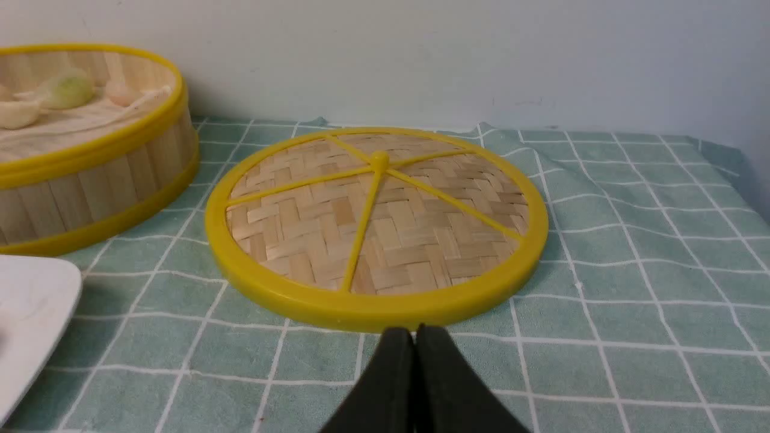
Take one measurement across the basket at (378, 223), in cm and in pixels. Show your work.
True size ~ 24.1 cm
Opposite edges: (206, 230), (547, 230)
Size in pixels = 547 - 206 = 341 px
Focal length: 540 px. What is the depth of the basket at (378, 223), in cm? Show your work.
Distance from the camera = focal length * true size / size in pixels = 540 * 24.1 / 341 = 38.2 cm
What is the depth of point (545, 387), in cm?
29.4
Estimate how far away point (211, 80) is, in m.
0.557
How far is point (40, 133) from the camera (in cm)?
46.4
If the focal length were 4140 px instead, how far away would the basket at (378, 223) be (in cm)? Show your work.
Distance from the camera = focal length * true size / size in pixels = 4140 * 24.1 / 341 = 292.6 cm
